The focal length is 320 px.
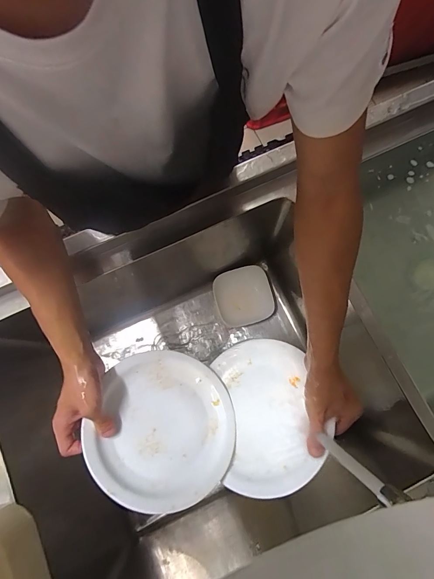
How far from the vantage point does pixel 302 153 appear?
34.0 cm

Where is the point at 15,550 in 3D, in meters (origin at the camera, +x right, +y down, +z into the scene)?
(-0.249, 0.323, 0.400)

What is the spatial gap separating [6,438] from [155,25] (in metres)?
0.603

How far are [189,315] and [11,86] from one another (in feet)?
2.470

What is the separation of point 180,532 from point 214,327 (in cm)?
49.4

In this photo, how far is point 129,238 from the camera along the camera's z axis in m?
0.642

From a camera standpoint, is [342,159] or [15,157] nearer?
[15,157]

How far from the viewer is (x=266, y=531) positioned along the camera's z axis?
0.756 meters

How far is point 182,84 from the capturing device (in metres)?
0.236

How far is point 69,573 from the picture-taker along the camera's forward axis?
0.512 metres

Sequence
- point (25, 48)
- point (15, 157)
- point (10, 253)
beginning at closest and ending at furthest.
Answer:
point (25, 48), point (15, 157), point (10, 253)

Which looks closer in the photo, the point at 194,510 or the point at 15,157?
the point at 15,157

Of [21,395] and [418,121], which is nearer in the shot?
[21,395]

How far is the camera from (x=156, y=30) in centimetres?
17.9

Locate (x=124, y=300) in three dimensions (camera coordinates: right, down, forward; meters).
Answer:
(-0.260, 0.030, 0.906)

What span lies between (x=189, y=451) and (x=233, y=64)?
1.602 ft

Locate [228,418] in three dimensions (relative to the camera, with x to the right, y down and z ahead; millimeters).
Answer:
(19, 212, 534)

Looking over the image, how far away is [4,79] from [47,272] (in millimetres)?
305

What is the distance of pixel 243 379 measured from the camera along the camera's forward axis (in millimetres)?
560

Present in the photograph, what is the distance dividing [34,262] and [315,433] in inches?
17.41

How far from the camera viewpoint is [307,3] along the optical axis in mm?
187

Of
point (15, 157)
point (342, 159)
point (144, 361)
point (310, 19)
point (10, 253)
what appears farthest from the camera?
point (144, 361)

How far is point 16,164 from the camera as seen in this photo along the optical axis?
0.228 meters
